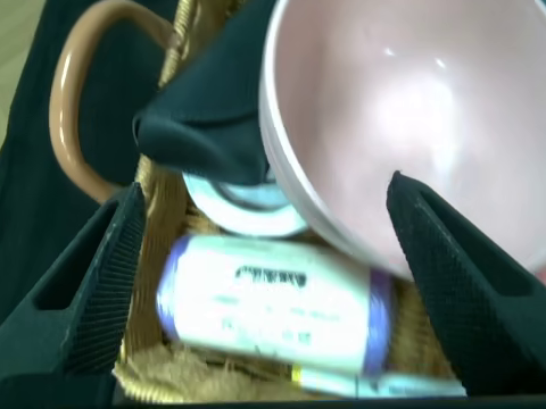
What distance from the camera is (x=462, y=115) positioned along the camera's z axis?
0.196 meters

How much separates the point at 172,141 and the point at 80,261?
0.357ft

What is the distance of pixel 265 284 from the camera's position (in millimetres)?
181

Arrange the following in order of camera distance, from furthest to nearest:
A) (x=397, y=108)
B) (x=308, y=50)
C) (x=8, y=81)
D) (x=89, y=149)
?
1. (x=8, y=81)
2. (x=89, y=149)
3. (x=397, y=108)
4. (x=308, y=50)

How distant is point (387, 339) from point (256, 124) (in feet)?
0.390

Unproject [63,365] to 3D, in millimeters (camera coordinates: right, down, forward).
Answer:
(-39, 30, 64)

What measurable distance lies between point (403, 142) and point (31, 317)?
181 millimetres

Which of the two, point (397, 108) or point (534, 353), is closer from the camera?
point (534, 353)

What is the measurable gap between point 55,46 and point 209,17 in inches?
6.55

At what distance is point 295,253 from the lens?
0.634 feet

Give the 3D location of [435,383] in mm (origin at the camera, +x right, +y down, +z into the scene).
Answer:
(87, 98, 208)

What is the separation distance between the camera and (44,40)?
0.315m

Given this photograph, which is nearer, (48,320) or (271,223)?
(48,320)

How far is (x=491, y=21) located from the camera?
0.179 m

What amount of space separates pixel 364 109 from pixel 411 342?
0.465 ft

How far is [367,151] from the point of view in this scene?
0.194m

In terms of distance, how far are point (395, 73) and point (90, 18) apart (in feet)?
0.501

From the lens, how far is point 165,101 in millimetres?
179

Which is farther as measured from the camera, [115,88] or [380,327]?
[115,88]

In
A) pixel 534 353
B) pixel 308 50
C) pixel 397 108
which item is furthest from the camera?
pixel 397 108

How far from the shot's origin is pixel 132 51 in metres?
0.309

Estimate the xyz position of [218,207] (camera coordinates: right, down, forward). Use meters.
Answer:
(-0.033, 0.002, 0.220)

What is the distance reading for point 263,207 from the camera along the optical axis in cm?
22.1
